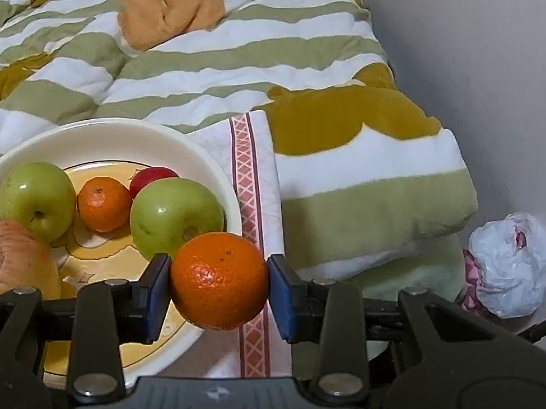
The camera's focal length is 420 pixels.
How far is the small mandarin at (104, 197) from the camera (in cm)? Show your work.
Real span ~ 3.7 cm
Opposite edges: (99, 234), (107, 177)
Span in the image = sqrt((107 - 99)**2 + (234 - 177)**2) = 58 px
Depth = focal length * real span / span in the image = 420 * 3.7 / 58 = 26.8 cm
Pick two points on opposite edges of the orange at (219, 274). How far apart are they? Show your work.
Real span ~ 3.1 cm
Opposite edges: (219, 231), (219, 330)
Span in the image = 330 - 231 = 99 px
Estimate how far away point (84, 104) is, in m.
0.658
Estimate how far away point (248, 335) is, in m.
0.214
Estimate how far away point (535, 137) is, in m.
0.488
